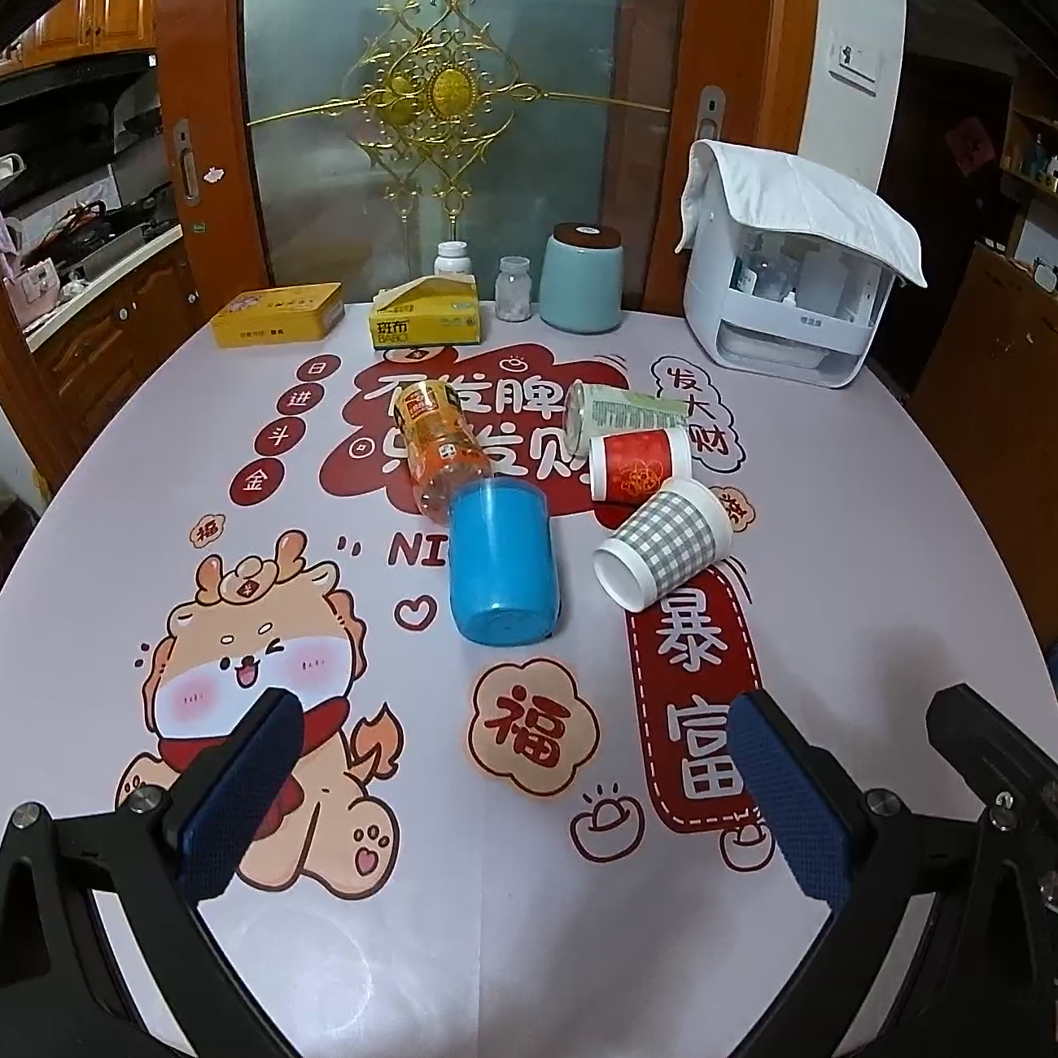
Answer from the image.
Question: Which side of the green-printed cup seen at (624, 416) is the orange plastic bottle seen at (437, 448) not on, left or right?
Answer: right

Question: A bar sliding in from the right side of the image would reach which one last, the red paper cup seen at (640, 474) or the orange plastic bottle seen at (437, 448)?
Answer: the orange plastic bottle

Question: Moving straight from the camera at a steady speed, which of the grey checked paper cup seen at (662, 540) or the teal canister would be reached later?
Answer: the teal canister

Question: For the quickest grab of the yellow tin seen at (274, 314), should the gripper parked at the left or right edge of the picture be used?
Answer: left

Question: If the blue cup seen at (504, 566) is ranked as less distant from the camera than the teal canister, is that ranking wrong or correct?
Answer: correct

